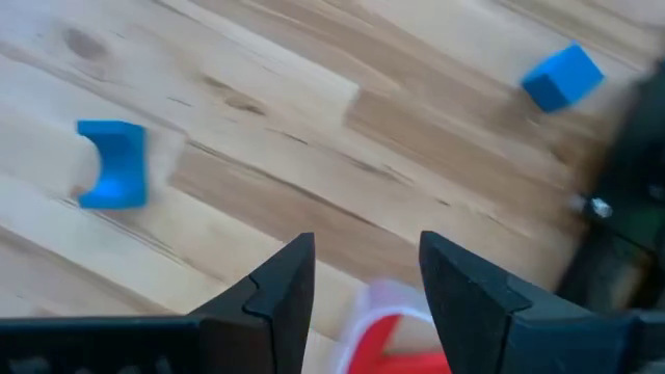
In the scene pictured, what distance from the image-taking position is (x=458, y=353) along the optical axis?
80 millimetres

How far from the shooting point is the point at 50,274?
0.263 m

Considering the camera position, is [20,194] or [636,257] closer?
[636,257]

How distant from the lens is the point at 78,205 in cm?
26.1

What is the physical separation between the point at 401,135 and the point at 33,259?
303mm

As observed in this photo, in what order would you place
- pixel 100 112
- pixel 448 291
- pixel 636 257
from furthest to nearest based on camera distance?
pixel 100 112
pixel 636 257
pixel 448 291

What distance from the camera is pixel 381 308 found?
26.2 centimetres

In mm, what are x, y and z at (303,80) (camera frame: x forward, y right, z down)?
(255, -26, -82)

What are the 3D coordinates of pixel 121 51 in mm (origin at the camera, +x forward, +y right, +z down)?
(255, -166, -105)

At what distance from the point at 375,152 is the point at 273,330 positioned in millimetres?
207

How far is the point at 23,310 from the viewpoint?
264mm

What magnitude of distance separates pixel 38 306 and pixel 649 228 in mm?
455

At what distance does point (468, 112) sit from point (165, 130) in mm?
231

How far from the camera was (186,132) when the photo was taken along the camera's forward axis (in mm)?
257

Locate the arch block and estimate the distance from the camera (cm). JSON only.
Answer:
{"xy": [115, 163], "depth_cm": 24.8}

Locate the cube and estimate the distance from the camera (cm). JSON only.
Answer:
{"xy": [561, 75], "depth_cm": 22.3}

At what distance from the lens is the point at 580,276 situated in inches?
9.38

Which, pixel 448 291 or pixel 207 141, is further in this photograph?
pixel 207 141

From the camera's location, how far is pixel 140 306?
10.37 inches
